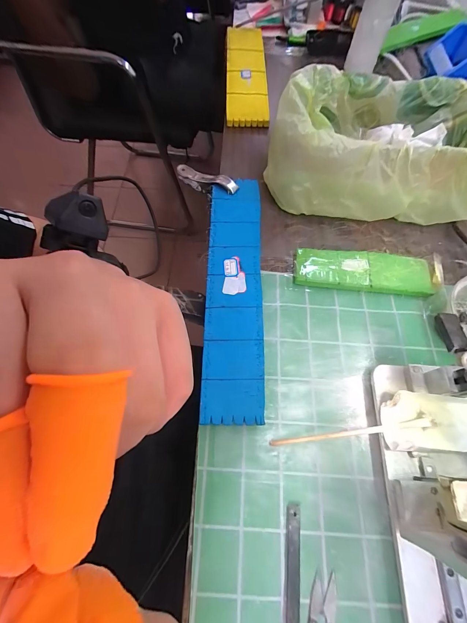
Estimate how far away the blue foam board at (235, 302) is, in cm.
35.6
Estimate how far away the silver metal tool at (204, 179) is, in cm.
43.7
